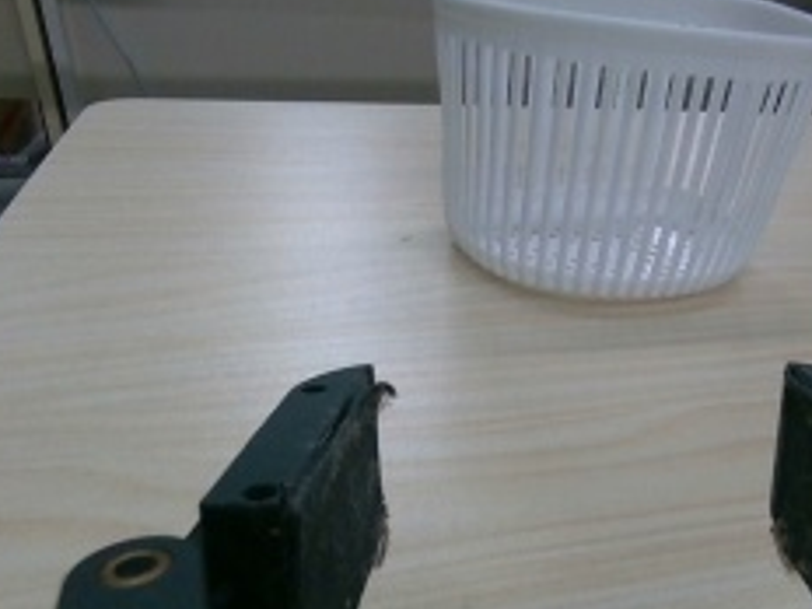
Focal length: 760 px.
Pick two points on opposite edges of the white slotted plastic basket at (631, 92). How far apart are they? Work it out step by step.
Real size: about 12.6 cm
Opposite edges: (446, 120), (806, 120)
Size in the image = 806 - 446 = 360 px
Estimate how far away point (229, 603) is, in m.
0.069
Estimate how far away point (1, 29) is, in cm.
132.2
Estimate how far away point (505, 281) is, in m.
0.288
